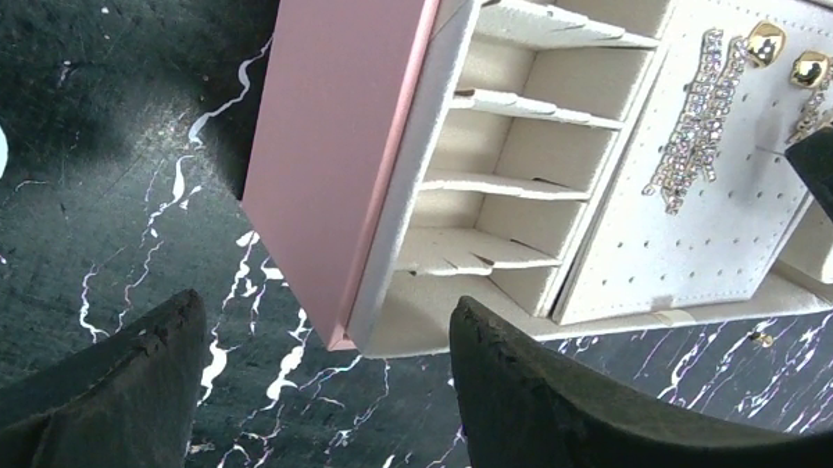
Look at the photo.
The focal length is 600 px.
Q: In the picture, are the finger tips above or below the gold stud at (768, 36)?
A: Below.
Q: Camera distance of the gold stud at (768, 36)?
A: Approximately 154mm.
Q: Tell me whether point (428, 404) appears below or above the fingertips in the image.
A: Below.
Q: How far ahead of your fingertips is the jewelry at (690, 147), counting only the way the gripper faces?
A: Roughly 40mm.
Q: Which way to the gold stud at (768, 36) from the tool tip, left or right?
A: right
